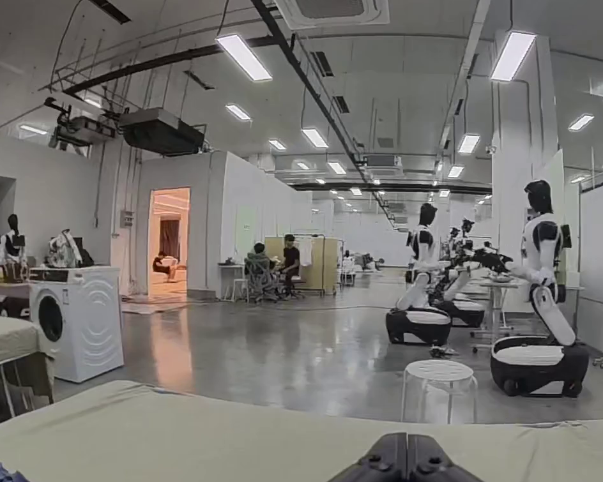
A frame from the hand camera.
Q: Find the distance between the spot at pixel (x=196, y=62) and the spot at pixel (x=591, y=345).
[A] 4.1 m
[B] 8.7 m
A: B
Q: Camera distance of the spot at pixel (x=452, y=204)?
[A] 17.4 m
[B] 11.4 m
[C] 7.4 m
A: C
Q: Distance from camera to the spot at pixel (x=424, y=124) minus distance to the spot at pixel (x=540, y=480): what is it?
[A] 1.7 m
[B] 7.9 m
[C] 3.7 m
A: B
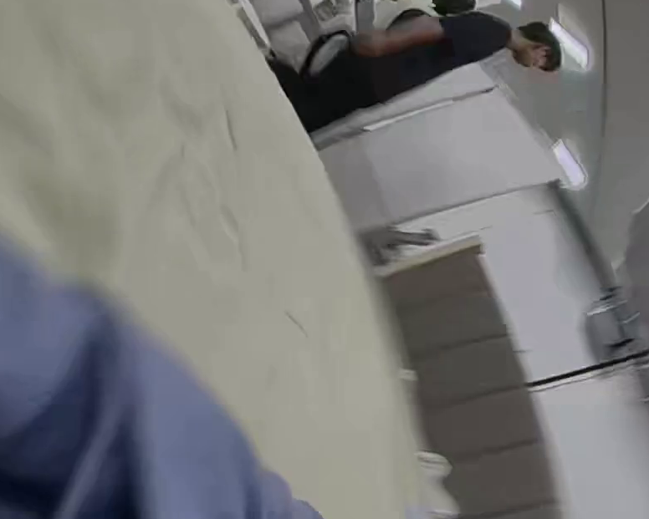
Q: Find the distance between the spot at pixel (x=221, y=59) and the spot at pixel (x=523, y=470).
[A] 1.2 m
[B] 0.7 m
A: A
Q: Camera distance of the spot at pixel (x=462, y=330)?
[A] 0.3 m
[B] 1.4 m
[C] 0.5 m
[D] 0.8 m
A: B
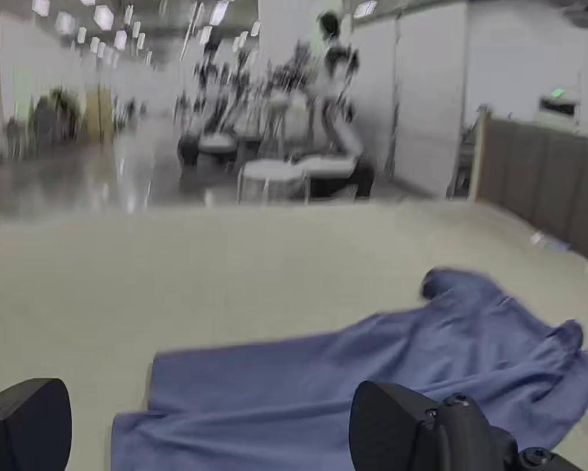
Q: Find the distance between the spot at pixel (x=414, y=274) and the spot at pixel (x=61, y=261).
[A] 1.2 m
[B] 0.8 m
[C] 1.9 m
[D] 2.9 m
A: B
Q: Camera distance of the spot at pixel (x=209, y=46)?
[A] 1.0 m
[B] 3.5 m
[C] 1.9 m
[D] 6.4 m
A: B
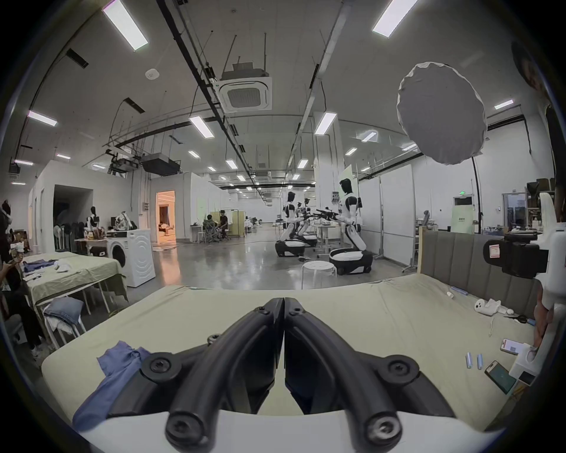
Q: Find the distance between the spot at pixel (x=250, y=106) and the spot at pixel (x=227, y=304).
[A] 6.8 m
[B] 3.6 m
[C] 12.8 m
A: B
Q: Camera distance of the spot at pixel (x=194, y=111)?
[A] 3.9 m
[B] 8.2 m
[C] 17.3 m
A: A
